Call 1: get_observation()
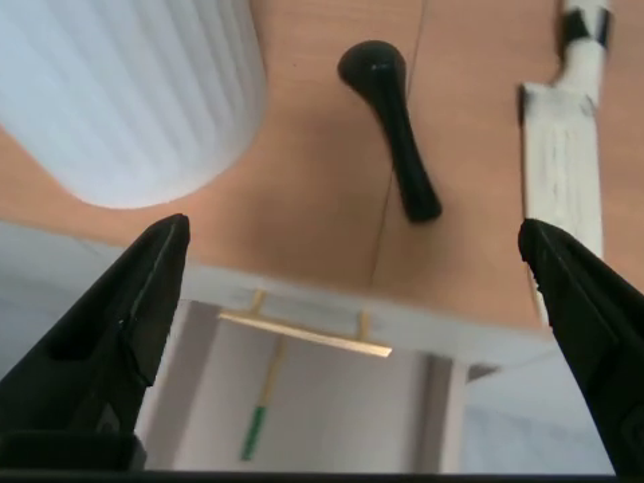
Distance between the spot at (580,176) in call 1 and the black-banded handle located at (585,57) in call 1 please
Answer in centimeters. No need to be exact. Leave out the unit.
9

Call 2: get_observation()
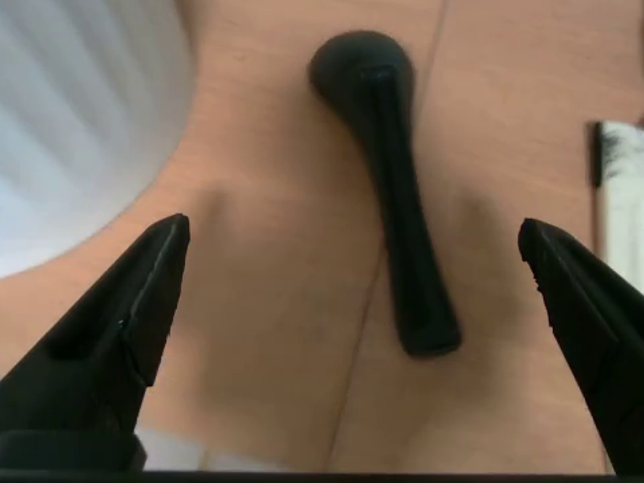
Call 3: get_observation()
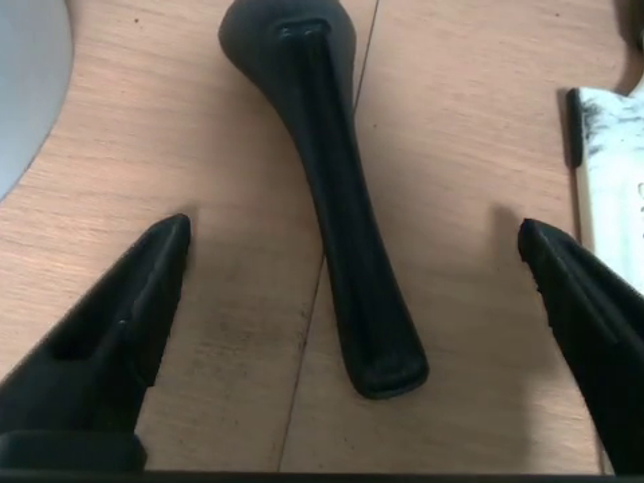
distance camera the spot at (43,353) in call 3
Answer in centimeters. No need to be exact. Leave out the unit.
8

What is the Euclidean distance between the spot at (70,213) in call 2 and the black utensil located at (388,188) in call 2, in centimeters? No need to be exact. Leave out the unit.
12

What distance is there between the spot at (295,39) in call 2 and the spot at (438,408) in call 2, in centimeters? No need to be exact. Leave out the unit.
18

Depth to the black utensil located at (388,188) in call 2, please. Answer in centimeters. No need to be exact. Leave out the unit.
17

